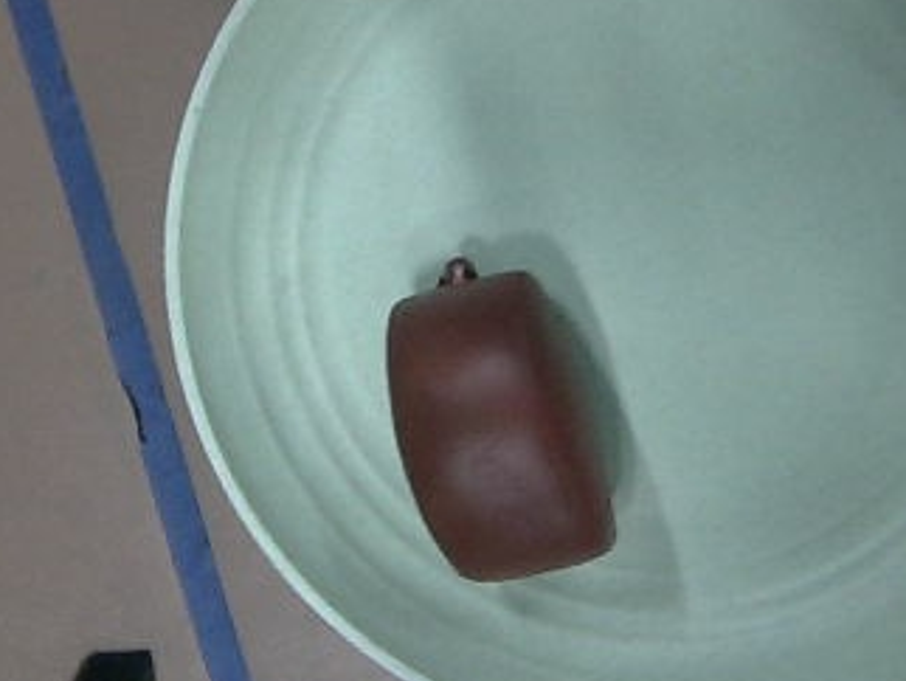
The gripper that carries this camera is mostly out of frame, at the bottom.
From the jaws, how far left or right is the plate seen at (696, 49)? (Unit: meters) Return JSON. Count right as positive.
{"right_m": 0.042}
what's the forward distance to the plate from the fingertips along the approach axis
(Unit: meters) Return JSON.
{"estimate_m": 0.128}
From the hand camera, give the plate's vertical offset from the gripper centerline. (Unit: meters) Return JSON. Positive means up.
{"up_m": 0.079}
